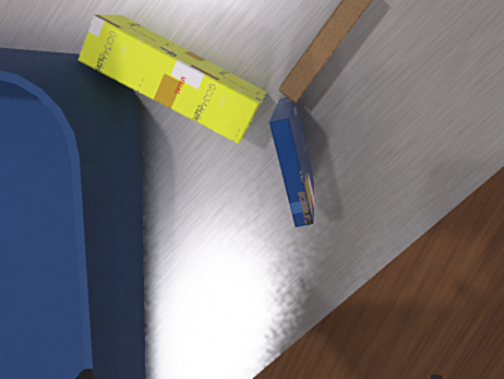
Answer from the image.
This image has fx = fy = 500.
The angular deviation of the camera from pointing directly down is 20°.
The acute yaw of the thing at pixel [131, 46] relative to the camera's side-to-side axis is 26°.
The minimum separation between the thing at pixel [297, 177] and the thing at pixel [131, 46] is 0.8 centimeters.
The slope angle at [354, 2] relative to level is 0°.
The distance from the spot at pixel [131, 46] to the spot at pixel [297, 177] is 10.1 centimeters.
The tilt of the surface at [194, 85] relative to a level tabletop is 0°.
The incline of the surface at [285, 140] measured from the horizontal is 1°.
